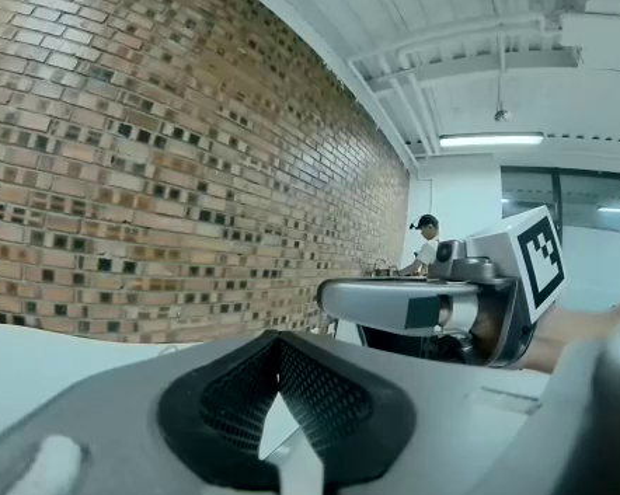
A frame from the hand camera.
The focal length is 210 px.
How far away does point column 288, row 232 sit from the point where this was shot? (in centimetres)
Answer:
Point column 288, row 232 sits 122.4 centimetres from the camera.
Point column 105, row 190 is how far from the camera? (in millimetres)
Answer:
Measured from the camera, point column 105, row 190 is 491 millimetres away.
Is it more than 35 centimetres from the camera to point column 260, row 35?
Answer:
yep
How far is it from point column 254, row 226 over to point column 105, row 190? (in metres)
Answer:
Measured point to point, point column 254, row 226 and point column 105, row 190 are 0.672 metres apart.
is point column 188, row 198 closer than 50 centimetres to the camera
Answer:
nope
